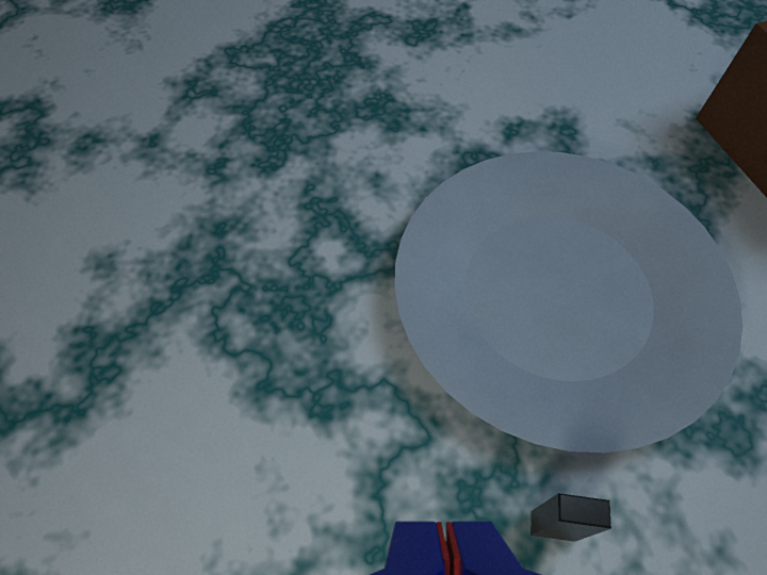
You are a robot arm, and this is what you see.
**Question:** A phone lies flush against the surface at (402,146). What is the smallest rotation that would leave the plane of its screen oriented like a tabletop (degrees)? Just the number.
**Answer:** 0

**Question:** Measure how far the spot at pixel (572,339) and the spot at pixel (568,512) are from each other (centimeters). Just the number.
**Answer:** 11.4

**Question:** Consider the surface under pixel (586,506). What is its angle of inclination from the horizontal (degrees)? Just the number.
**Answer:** 0

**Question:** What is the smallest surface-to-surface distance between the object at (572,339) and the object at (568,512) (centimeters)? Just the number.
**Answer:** 2.7

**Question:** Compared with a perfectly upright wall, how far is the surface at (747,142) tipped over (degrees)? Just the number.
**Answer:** 0

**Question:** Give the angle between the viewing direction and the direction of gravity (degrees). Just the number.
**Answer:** 29

